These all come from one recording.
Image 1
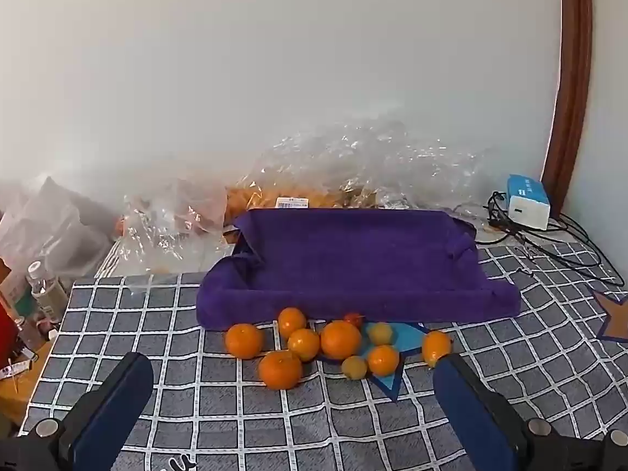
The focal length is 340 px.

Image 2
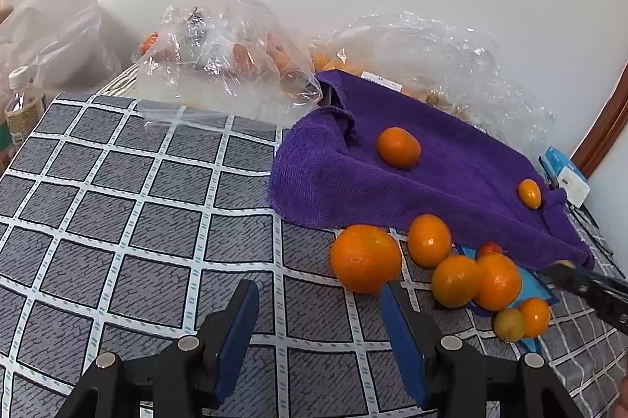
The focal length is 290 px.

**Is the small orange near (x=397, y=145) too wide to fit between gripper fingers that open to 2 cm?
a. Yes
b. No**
a

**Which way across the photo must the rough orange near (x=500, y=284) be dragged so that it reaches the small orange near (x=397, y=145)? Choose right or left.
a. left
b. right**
a

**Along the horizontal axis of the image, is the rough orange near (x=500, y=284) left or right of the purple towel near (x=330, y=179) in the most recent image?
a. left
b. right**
b

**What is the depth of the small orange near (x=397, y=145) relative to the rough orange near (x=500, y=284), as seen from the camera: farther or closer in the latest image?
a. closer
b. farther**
b

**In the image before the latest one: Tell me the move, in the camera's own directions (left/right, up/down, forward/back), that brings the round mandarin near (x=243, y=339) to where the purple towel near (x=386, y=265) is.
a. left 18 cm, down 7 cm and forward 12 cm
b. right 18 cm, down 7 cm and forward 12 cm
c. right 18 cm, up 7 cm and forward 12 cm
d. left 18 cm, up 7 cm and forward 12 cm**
c

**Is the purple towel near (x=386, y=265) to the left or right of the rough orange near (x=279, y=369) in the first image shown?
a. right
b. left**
a

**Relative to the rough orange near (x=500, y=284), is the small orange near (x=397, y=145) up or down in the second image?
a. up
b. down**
a

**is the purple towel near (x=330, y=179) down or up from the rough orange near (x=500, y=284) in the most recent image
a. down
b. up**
b

